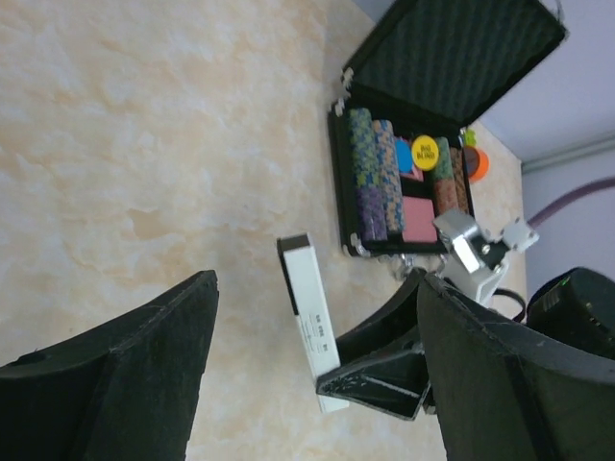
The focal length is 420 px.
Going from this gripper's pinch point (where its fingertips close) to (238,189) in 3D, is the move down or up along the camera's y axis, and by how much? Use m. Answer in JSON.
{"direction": "up", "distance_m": 0.063}

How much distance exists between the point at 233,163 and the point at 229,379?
22.0cm

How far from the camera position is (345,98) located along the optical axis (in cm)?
53.6

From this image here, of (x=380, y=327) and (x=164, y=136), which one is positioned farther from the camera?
(x=164, y=136)

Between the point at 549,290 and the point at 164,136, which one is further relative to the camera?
the point at 164,136

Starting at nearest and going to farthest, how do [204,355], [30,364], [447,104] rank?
1. [30,364]
2. [204,355]
3. [447,104]

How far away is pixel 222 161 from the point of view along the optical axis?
43.9 cm

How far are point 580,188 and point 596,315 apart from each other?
770 millimetres

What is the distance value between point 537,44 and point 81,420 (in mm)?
713

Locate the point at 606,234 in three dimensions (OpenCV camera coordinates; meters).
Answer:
(0.618, 0.009, 0.840)

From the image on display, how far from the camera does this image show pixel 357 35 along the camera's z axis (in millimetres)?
640

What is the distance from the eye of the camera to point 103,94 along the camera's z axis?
0.371m

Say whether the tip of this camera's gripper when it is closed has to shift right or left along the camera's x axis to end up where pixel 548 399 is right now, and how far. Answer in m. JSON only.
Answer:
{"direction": "right", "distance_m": 0.036}

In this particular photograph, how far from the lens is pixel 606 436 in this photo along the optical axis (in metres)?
0.054

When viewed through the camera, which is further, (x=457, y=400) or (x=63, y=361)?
(x=457, y=400)

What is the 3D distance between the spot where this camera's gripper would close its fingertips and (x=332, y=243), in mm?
372

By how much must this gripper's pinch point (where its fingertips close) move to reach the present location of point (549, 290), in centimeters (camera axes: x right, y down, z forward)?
(18.4, 2.7, 16.5)

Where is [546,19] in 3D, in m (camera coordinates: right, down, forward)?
(0.324, -0.286, 0.553)

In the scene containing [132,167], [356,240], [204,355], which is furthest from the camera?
[356,240]

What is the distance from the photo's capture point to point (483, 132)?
2.870 feet

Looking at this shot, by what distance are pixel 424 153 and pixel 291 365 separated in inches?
14.97

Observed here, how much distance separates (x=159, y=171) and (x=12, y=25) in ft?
0.519

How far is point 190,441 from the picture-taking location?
0.364 m

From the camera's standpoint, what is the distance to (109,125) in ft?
1.210

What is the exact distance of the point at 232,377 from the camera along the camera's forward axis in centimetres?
40.0

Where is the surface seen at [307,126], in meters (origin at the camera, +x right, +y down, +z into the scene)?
(0.001, -0.133, 0.531)

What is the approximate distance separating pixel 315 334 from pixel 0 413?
26.3cm
